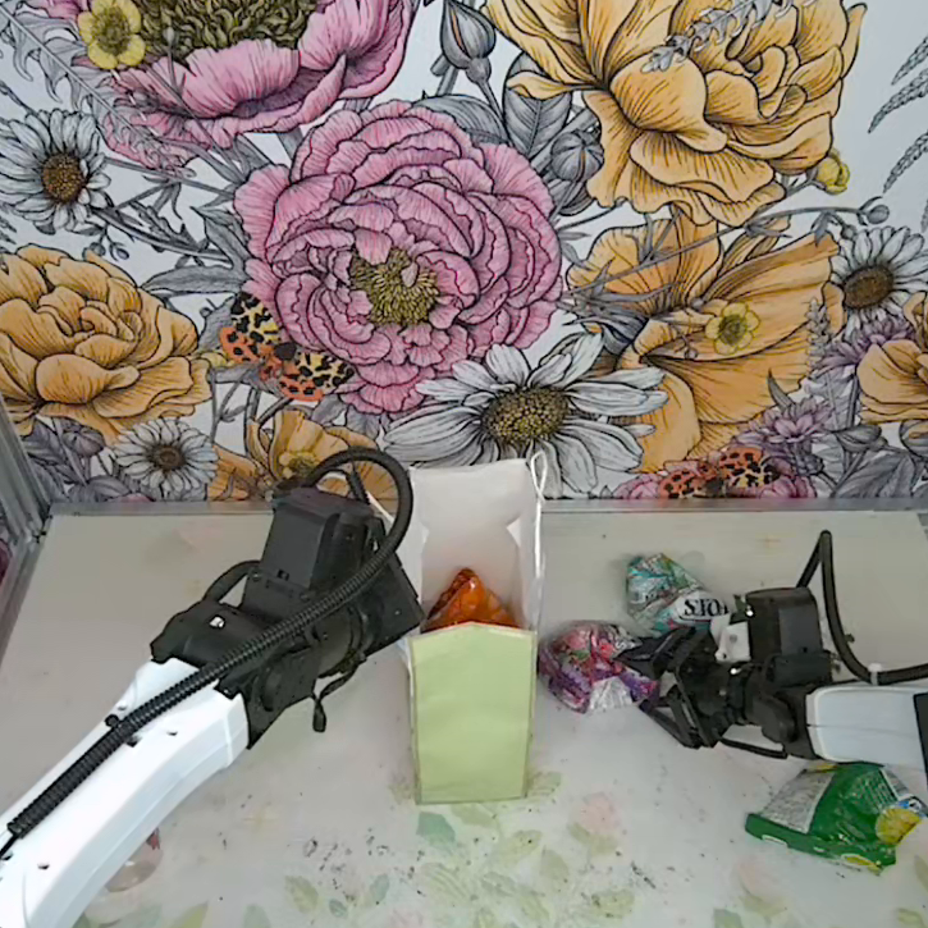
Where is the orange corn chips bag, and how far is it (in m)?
(466, 599), 0.990 m
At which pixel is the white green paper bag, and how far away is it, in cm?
(475, 686), 81.0 cm
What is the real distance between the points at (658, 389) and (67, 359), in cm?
68.2
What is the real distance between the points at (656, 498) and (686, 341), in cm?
24.7
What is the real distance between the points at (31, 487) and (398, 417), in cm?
48.0
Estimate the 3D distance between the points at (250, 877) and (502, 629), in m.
0.370
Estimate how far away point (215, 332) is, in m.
1.081
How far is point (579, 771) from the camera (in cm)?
100.5
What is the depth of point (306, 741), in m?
1.021
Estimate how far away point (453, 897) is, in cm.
91.3
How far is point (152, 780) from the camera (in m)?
0.508
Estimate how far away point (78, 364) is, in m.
1.110
